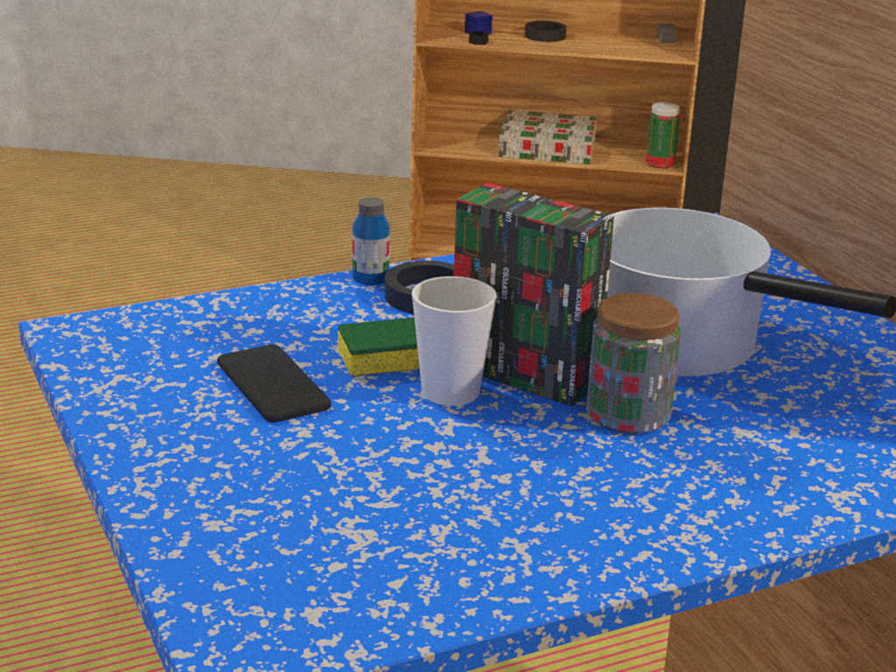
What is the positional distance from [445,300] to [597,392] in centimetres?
18.8

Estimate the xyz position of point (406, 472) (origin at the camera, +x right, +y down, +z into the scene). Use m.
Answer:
(-0.039, 0.129, 1.404)

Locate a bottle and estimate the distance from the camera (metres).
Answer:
(370, 242), 1.751 metres

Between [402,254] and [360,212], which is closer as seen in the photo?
[360,212]

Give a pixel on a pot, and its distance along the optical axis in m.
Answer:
(716, 302), 1.557 m

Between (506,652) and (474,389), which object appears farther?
(474,389)

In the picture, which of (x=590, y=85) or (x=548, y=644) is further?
(x=590, y=85)

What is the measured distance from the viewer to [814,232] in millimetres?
1856

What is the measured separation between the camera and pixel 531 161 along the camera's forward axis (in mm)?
3336

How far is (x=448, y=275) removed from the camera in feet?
5.816

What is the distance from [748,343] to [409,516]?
1.590 feet

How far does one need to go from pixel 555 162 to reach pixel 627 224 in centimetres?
164.6

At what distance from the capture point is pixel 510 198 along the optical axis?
4.975 feet

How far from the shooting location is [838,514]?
1362mm

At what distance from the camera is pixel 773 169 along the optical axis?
1910 millimetres

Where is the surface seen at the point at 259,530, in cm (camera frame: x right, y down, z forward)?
(-16.6, 17.2, 130.9)

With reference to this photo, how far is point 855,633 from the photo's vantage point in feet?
6.279

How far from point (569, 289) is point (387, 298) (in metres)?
0.322

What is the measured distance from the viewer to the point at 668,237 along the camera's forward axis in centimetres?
173.0
